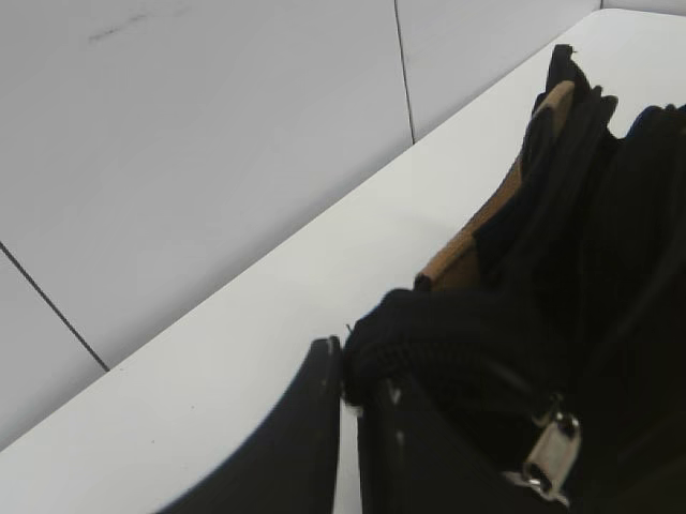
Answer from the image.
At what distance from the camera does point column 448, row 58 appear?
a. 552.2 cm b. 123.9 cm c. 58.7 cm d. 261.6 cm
c
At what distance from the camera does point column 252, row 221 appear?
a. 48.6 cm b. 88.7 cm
a
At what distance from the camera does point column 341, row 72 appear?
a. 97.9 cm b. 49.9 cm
b
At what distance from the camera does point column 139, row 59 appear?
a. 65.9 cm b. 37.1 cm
b
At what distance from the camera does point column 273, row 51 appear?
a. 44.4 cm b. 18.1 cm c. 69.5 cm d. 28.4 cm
a
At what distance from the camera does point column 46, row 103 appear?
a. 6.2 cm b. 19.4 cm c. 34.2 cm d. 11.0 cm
c
